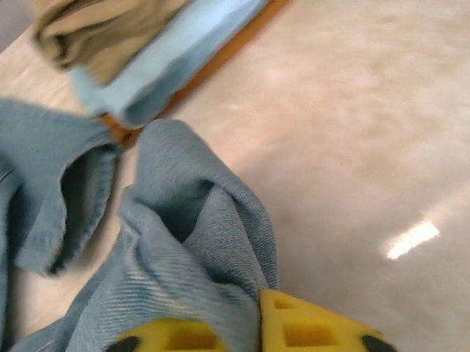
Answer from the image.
Is the denim at (135, 97) to the right of the gripper? no
Move the tan garment at (94, 34), not the camera: which way, horizontally, gets it centred in the image? right
Would a 4 inches forward shift leave the gripper's fingertips beyond the denim at (135, 97)? no
Hey, if I want the gripper to line up with the denim at (135, 97), should it head down or up in the picture? up
